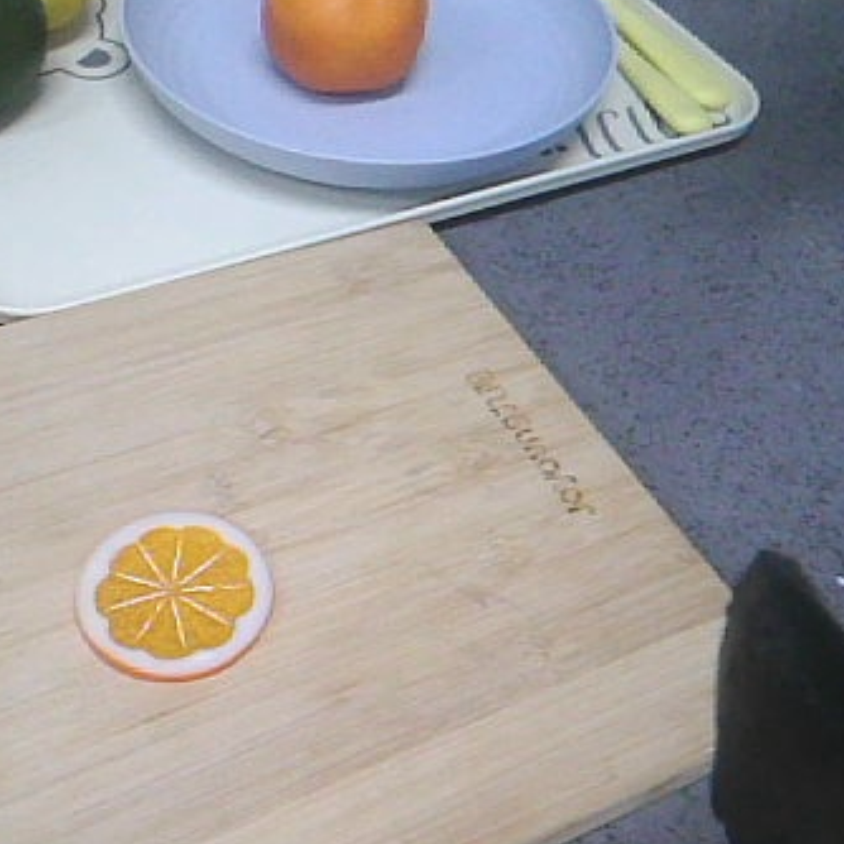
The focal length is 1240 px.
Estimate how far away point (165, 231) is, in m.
0.50
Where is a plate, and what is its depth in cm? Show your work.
Location: (519, 54)
Edge pixels: (125, 23), (613, 67)
Size in pixels = sqrt((613 - 125)^2 + (67 - 23)^2) = 490 px
True size: about 21.9 cm
Distance = focal length * true size / size in pixels = 1240 * 21.9 / 490 = 55.4 cm
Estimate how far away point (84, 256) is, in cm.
48.3
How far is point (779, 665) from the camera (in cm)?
9.6
